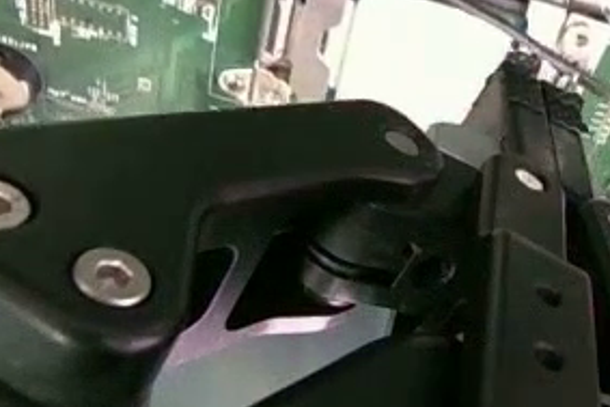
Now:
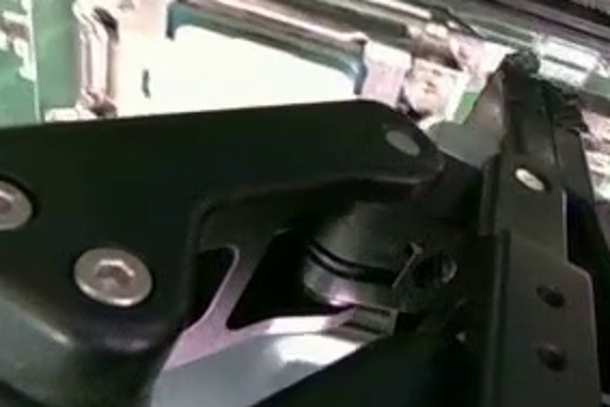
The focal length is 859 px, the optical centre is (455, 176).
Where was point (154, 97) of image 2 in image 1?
[327, 55]
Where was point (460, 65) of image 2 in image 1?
[607, 20]
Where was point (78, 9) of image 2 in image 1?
out of view
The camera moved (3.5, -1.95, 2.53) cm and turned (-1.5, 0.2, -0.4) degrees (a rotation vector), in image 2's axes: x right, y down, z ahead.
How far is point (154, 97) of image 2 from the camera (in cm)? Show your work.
Match in image 1: (327, 55)
Lens distortion: small
Without the rotation = (327, 55) rotated by (1.5, -0.2, 0.4) degrees = (324, 31)
Shift in x = 324 - 154 = 170 px
Pixels from centre = 324 - 455 = -131 px
Depth = (focal length * move right - pixels from centre * move ahead) / shift = (859 * 3.5 - (-131) * 2.53) / 170 = (3006.5 - (-331.43)) / 170 = 3337.93 / 170 = 19.6 cm
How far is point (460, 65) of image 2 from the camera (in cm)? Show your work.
Match in image 1: (607, 20)
Lens distortion: small
Without the rotation = (607, 20) rotated by (1.5, -0.2, 0.4) degrees = (606, -2)
Shift in x = 606 - 460 = 146 px
Pixels from centre = 606 - 455 = 151 px
Depth = (focal length * move right - pixels from centre * move ahead) / shift = (859 * 3.5 - 151 * 2.53) / 146 = (3006.5 - 382.03) / 146 = 2624.47 / 146 = 18.0 cm
